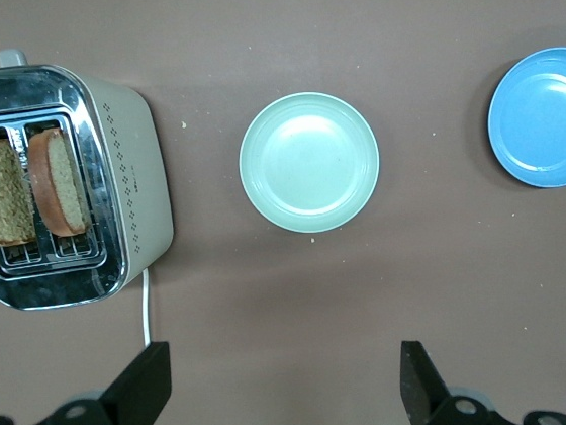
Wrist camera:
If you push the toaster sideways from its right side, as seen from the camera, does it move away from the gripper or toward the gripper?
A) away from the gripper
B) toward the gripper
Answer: A
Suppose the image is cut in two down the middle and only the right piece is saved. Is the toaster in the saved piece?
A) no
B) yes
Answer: A
